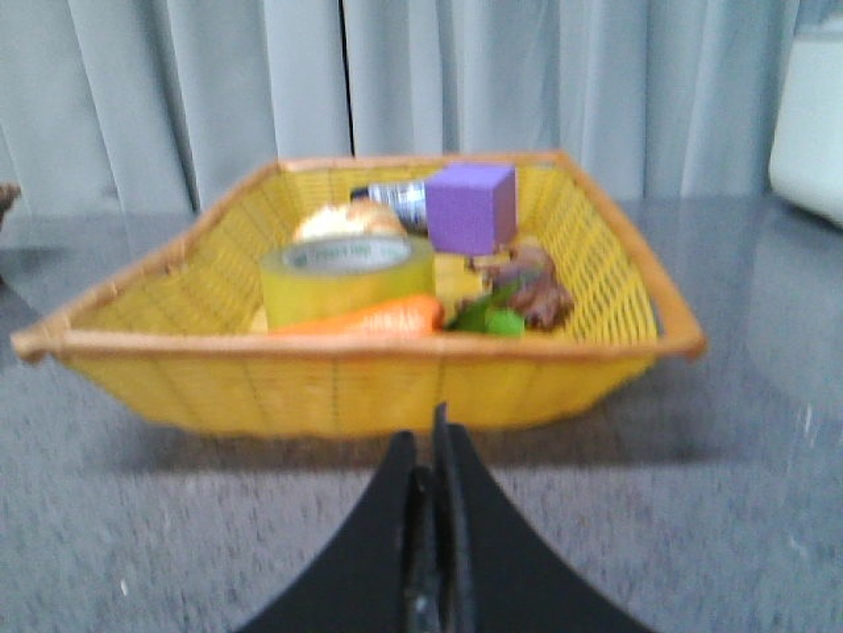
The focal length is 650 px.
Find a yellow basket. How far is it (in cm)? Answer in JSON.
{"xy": [217, 389], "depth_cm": 29.7}
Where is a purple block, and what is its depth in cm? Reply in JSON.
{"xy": [469, 198], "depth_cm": 51.9}
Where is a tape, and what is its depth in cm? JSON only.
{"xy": [335, 276], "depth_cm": 36.6}
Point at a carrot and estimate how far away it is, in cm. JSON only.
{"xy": [414, 315], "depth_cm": 34.0}
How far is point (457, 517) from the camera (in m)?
0.083
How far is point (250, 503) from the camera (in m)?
0.284
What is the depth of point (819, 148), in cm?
58.0
